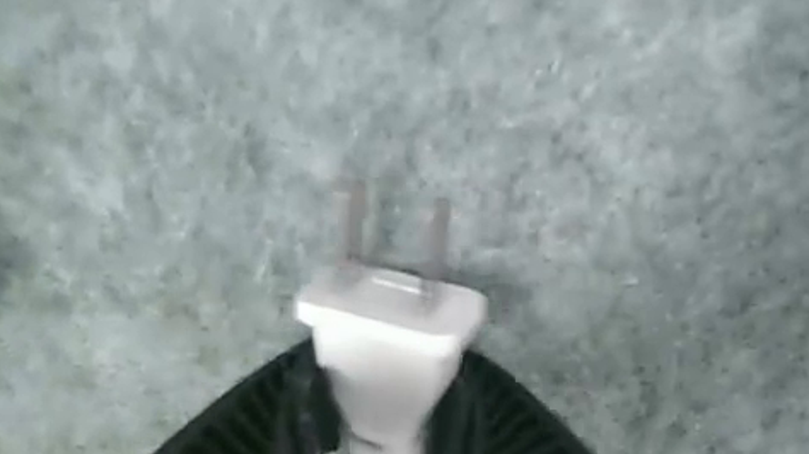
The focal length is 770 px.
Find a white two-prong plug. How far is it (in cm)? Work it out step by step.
Location: (393, 331)
Opposite edges: (296, 313), (455, 376)
Span in the image = √((455 − 296)² + (376 − 313)²) = 171 px
Real span ≈ 2.4 cm
Distance = focal length × real span ÷ span in the image = 770 × 2.4 ÷ 171 = 10.8 cm
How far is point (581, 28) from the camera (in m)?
0.101
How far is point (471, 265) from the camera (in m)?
0.114
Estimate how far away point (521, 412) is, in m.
0.105
